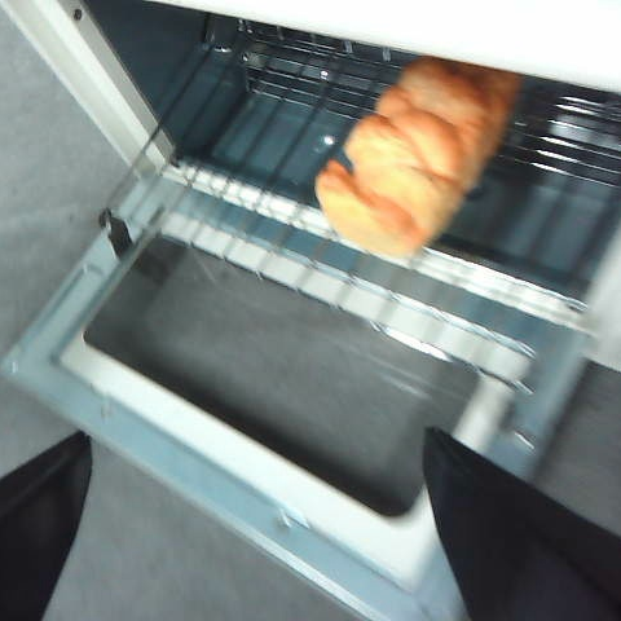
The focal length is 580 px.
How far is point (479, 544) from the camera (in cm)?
9.6
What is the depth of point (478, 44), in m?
0.159
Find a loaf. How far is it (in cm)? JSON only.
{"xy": [421, 149], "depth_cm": 24.5}
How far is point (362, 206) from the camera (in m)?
0.251
